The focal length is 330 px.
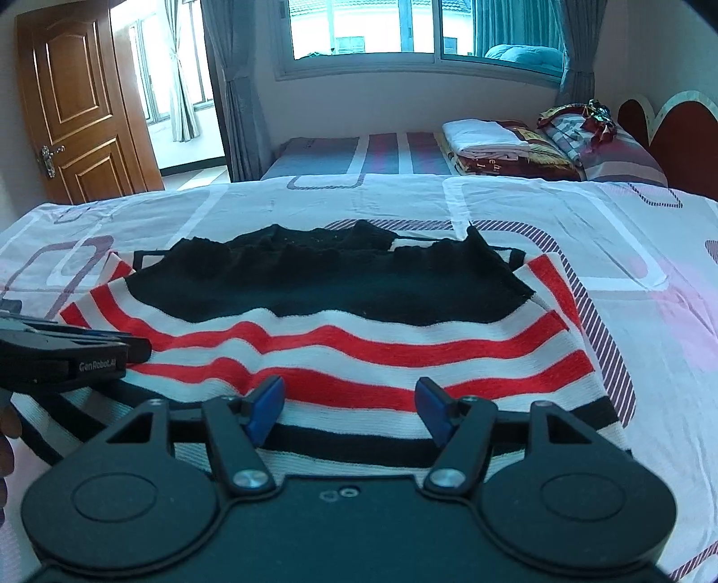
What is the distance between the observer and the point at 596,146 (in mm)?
954

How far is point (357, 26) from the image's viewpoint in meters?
1.451

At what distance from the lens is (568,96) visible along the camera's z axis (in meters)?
1.291

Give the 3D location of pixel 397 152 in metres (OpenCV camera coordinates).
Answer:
(0.202, -0.703, 1.423)

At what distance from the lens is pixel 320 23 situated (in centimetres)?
141.7

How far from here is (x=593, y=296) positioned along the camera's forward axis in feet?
0.813

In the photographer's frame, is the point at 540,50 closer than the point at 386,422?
No

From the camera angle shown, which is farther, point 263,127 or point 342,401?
point 263,127

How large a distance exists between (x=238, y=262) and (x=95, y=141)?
2.079 m

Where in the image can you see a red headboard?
(673, 130)

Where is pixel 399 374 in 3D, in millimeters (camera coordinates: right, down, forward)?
(26, 40, 188)

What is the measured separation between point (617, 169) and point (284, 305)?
137.3 cm

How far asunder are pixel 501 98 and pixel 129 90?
2.395 meters

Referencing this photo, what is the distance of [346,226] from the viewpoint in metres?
0.345

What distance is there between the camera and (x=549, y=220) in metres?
0.347

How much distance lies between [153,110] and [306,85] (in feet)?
8.608

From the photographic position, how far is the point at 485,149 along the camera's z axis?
3.478ft

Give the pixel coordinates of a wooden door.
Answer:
(76,103)

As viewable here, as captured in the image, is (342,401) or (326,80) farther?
(326,80)
